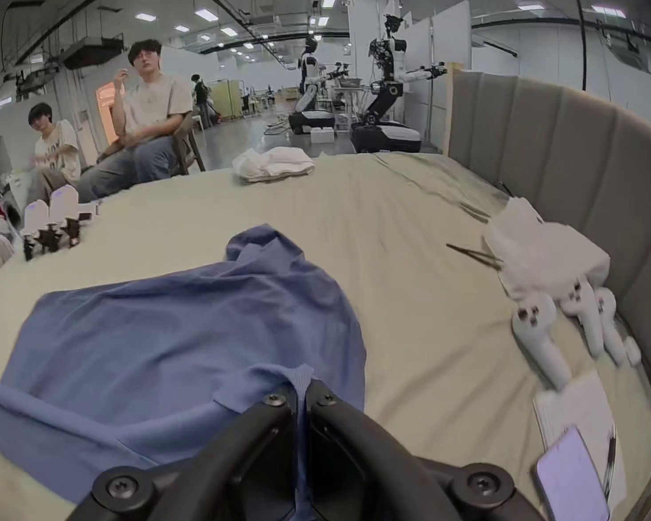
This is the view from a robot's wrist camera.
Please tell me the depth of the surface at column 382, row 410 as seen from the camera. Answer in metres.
~0.211 metres
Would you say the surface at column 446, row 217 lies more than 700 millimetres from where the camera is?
no
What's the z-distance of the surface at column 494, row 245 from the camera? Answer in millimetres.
~399 millimetres
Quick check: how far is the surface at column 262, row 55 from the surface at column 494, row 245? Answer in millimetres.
~7289 millimetres
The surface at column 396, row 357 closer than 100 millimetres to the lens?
no
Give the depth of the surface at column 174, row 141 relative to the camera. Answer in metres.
~1.062 metres
